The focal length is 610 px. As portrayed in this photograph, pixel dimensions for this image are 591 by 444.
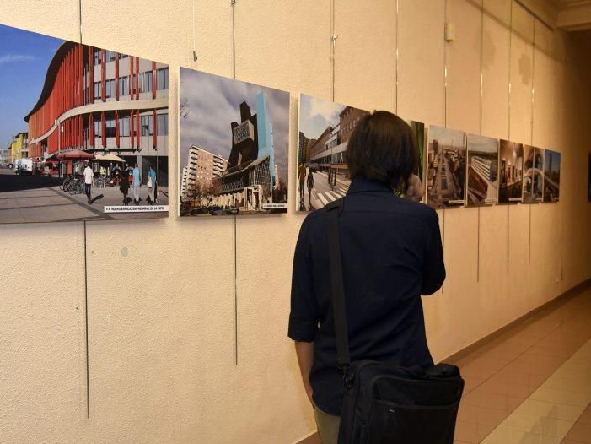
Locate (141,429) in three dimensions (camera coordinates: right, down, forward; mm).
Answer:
(-708, 950, 2770)

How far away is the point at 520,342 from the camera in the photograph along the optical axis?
7123 mm

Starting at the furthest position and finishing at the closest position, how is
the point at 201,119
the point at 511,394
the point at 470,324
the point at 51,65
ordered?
the point at 470,324 > the point at 511,394 > the point at 201,119 > the point at 51,65

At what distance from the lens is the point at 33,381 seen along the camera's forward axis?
230 cm

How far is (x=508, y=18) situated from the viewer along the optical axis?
742 centimetres

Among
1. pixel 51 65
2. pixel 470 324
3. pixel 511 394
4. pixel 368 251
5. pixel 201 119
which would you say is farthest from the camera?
pixel 470 324

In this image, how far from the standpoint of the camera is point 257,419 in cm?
351

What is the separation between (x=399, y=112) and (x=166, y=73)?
2.73 meters

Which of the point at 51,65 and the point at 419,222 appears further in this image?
the point at 51,65

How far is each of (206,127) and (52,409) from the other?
4.83 ft

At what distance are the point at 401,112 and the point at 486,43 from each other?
2.35 meters

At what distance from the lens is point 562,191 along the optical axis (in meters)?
9.70

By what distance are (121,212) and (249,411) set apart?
1470mm

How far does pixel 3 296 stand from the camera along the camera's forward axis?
221cm

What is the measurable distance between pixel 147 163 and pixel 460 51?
441 centimetres

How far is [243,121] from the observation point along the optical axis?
326cm

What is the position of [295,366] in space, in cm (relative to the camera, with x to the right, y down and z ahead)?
(0, 91, 381)

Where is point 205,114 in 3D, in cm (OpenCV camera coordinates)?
(-45, -54, 303)

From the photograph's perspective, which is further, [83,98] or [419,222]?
[83,98]

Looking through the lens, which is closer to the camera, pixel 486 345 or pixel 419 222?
pixel 419 222

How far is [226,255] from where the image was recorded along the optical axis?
326 cm

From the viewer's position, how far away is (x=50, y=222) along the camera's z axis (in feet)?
7.71

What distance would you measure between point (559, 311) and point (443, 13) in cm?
524
